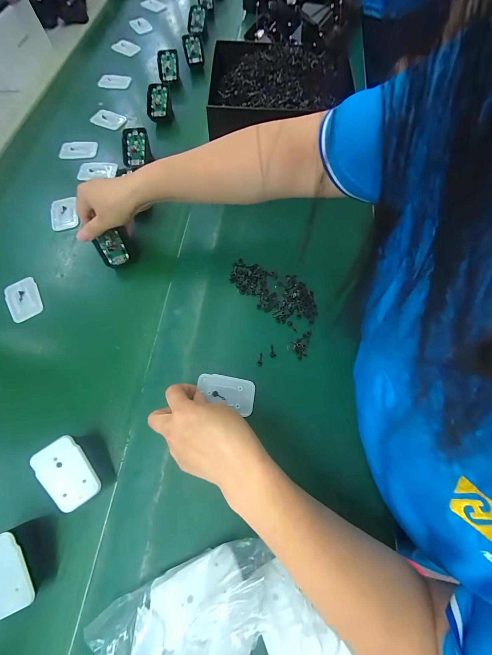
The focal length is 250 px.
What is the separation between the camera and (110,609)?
0.217 metres

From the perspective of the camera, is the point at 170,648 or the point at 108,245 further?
the point at 108,245

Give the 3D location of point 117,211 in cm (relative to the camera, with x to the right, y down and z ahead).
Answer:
(-16.1, -14.4, 31.8)

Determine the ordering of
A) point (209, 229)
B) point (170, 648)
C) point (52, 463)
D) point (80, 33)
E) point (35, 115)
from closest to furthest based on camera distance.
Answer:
point (170, 648)
point (52, 463)
point (209, 229)
point (35, 115)
point (80, 33)

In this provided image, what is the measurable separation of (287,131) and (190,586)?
1.488 feet

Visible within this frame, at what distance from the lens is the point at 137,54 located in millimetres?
603

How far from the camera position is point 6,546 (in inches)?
8.83

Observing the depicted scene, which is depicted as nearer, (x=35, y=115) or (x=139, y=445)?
(x=139, y=445)

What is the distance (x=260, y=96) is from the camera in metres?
0.404

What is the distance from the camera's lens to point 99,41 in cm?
59.9

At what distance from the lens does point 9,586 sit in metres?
0.221

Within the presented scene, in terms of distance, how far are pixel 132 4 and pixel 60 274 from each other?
28.60 inches

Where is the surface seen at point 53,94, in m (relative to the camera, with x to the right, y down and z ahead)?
(-0.399, -0.483, 0.530)

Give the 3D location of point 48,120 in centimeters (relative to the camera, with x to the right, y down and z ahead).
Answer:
(-38.5, -40.3, 49.8)

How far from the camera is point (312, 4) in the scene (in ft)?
1.763

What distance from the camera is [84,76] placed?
1.771ft

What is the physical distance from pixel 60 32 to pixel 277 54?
0.604m

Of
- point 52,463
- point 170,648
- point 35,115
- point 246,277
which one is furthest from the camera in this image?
point 35,115

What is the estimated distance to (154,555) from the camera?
247mm

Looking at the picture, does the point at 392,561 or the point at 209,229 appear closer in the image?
the point at 392,561

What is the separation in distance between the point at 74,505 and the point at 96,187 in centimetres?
35.5

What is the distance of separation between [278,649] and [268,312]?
31.9 centimetres

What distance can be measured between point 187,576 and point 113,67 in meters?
0.906
